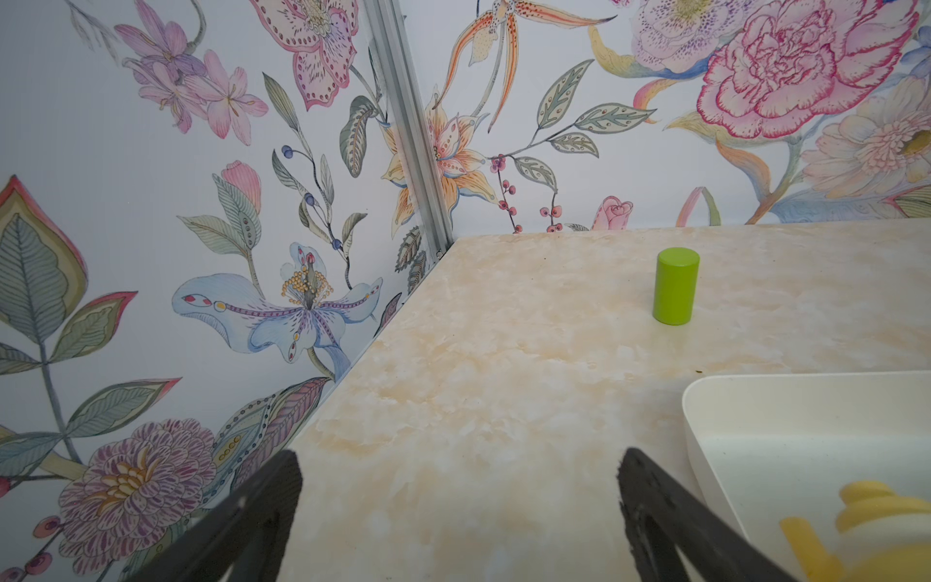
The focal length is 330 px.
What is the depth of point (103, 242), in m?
0.21
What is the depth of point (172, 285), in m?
0.25
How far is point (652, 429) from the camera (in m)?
0.21
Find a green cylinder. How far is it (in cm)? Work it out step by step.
Position in the image: (677, 261)
Opposite edges: (670, 324), (680, 247)
Size in pixels = sqrt((680 - 670)^2 + (324 - 247)^2) = 78 px
Actual size: about 6.2 cm
Depth = focal length * actual size / size in pixels = 330 * 6.2 / 78 = 26.2 cm
